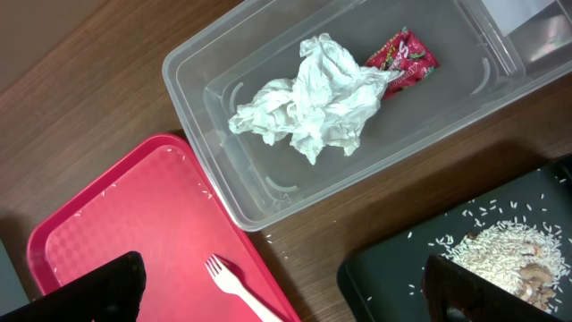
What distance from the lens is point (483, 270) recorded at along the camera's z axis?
30.1cm

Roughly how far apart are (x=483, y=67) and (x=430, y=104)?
0.064 m

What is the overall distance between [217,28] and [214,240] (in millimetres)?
244

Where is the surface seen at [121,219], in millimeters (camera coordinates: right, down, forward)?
(-220, 81, 391)

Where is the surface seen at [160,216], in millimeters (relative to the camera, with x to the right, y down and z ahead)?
(-161, 75, 379)

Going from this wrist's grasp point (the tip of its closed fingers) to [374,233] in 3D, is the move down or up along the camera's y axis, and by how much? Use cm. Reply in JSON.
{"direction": "down", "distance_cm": 4.9}

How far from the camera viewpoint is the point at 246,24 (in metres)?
0.279

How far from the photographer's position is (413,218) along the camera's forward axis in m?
0.321

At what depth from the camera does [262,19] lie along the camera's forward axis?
0.285 m

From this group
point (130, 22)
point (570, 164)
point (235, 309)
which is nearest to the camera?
point (570, 164)

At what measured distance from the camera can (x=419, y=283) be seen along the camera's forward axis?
316 mm

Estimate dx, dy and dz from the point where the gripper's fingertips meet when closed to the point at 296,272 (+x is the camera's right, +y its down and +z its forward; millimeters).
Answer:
(16, 99, 250)

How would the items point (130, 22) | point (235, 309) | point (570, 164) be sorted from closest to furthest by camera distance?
point (570, 164), point (235, 309), point (130, 22)

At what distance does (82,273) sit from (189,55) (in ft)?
1.134

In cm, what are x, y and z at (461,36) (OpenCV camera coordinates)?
(19.2, -13.4, 31.0)

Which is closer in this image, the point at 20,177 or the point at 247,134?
the point at 247,134

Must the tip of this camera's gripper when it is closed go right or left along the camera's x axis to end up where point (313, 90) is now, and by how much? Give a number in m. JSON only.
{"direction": "right", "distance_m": 0.031}

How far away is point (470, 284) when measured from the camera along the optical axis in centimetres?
7.2

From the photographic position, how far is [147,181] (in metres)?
0.384

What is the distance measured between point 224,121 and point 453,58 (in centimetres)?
26.7

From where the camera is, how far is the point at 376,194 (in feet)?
1.080

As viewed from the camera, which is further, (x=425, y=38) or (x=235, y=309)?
(x=235, y=309)

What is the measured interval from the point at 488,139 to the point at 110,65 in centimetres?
48.4

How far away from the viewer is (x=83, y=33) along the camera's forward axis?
41.2 centimetres

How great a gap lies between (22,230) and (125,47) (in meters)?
0.310

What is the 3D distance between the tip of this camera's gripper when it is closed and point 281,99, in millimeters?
239

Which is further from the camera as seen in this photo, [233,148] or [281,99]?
[233,148]
